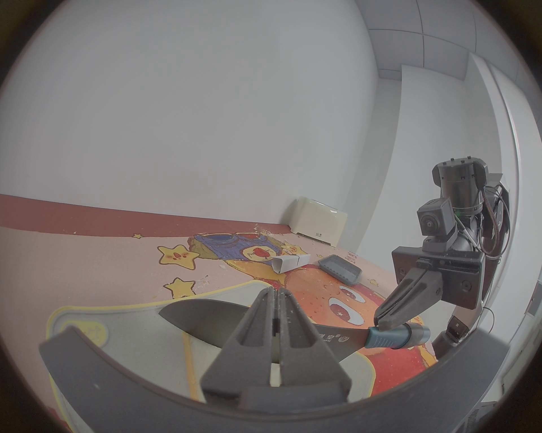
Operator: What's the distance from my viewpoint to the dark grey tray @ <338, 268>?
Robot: Its depth is about 351 mm.
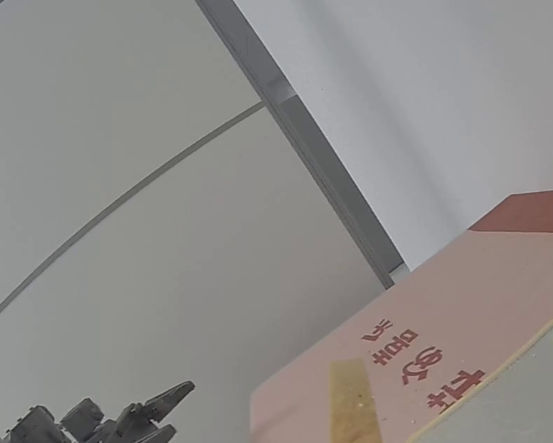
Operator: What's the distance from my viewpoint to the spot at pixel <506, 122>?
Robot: Its depth is about 502 mm.
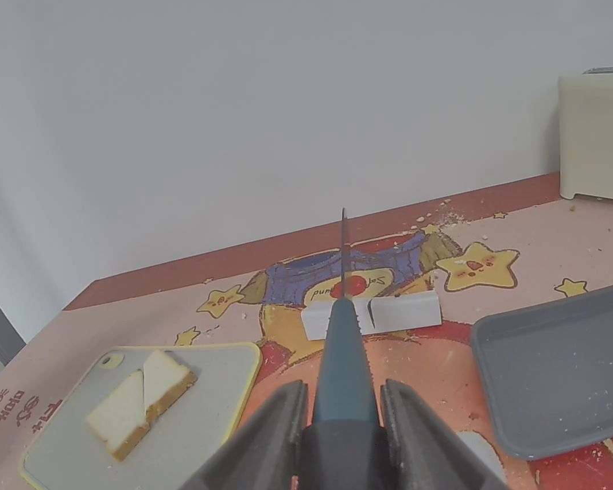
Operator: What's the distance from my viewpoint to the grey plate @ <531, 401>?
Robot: Its depth is about 130 mm.
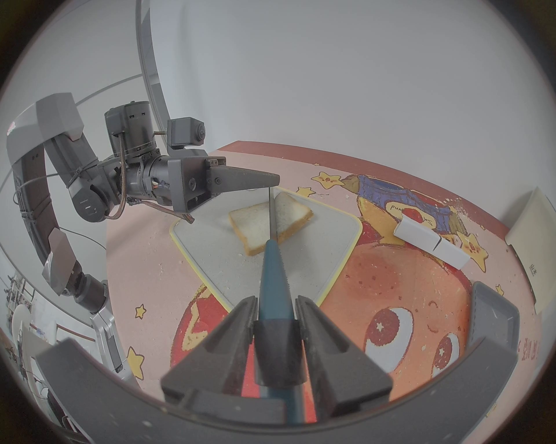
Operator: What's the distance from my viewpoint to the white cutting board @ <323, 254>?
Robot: Its depth is about 167 mm.
